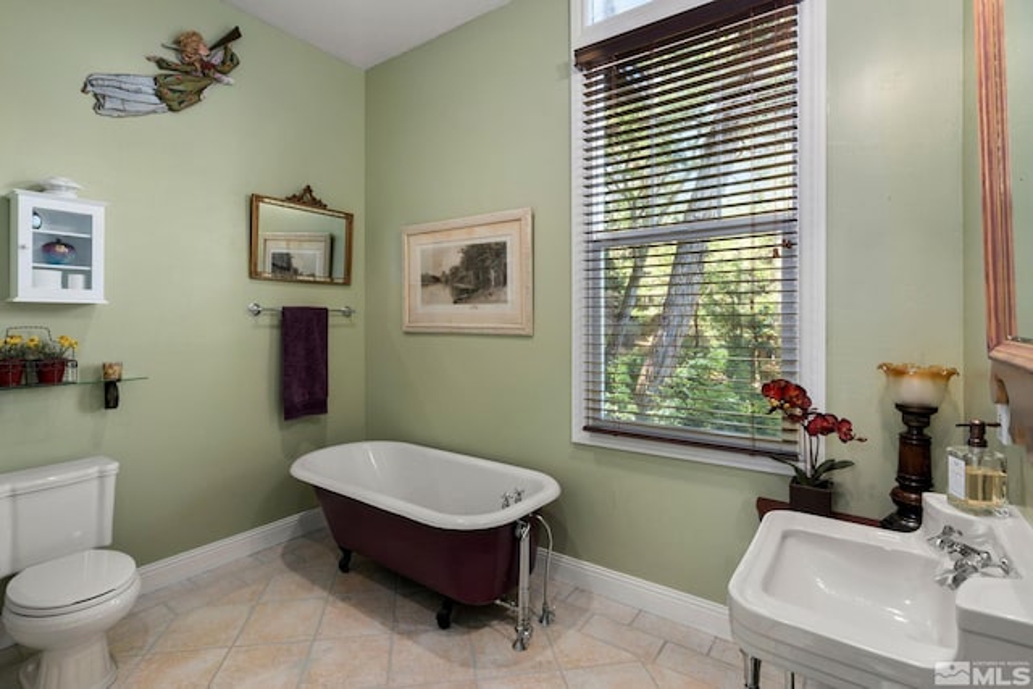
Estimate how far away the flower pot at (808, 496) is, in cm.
167.6
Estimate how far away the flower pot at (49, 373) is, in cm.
196.9
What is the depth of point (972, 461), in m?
1.117
